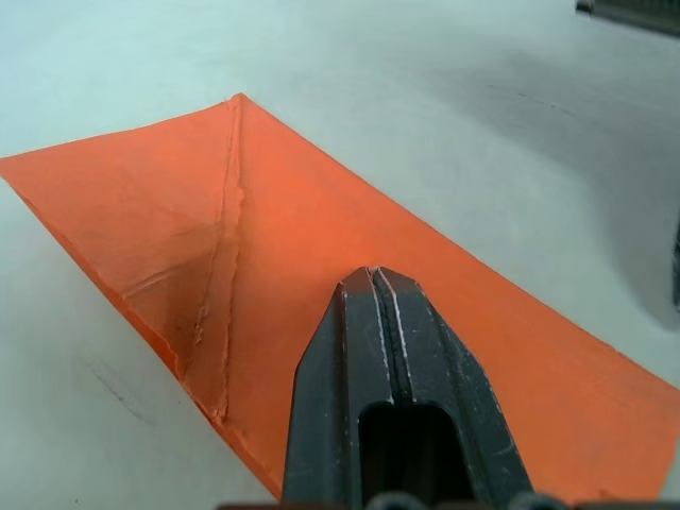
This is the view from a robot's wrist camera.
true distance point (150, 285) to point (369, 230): 5.7cm.
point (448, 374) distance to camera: 6.3cm.
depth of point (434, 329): 6.9cm.
